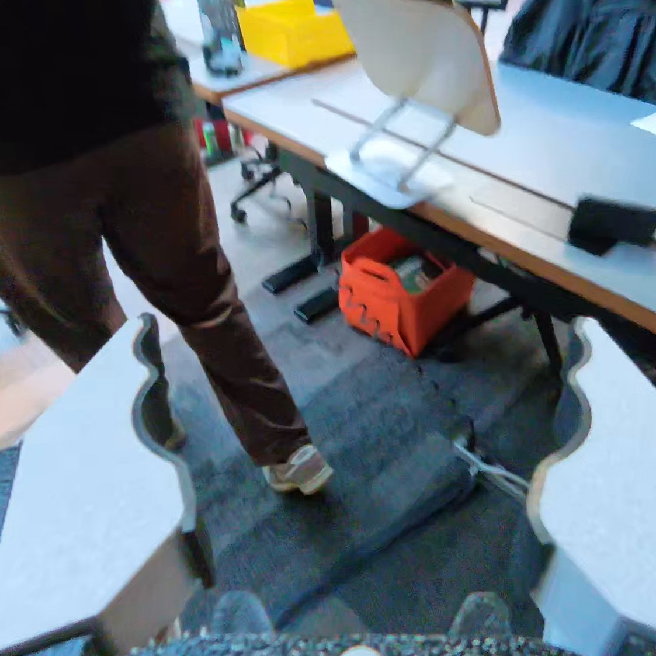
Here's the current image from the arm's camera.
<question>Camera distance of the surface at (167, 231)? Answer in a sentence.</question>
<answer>The camera sees the surface at (167, 231) at a depth of 0.741 m.</answer>
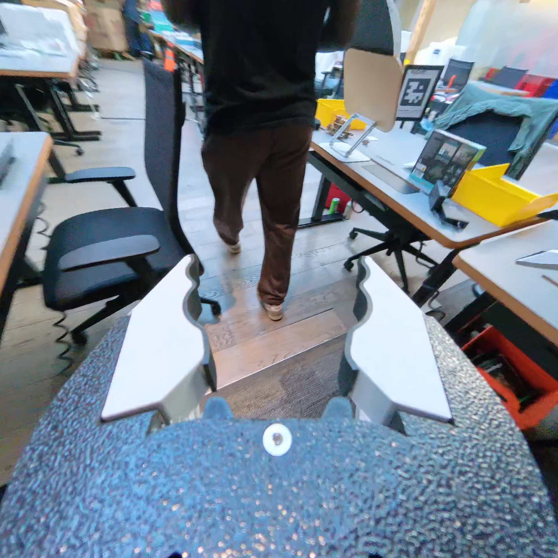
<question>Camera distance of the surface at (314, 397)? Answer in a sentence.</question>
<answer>The camera sees the surface at (314, 397) at a depth of 1.057 m.</answer>
